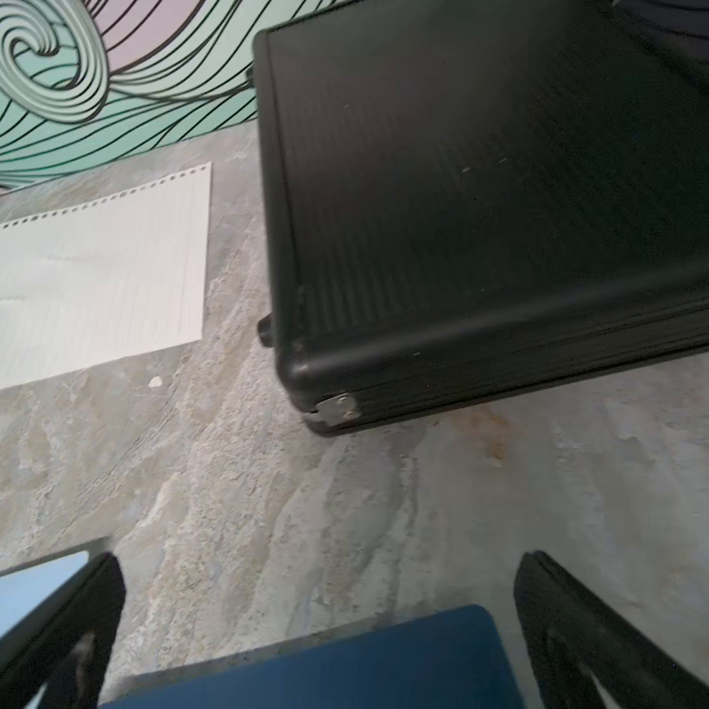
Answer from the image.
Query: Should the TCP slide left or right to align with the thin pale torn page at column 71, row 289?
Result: Left, as far as I can tell.
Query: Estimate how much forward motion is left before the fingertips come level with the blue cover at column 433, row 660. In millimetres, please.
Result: Around 17 millimetres to go.
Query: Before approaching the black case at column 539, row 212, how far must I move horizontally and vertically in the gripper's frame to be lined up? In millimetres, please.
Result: It's 88 millimetres right and 64 millimetres up.
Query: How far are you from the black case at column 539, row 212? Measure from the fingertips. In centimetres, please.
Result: Something like 14.6 centimetres.
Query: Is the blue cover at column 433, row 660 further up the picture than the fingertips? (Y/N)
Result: N.
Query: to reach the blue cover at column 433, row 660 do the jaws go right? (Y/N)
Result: Y
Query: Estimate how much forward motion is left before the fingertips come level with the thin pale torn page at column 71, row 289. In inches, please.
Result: I'd say 8.6 inches.
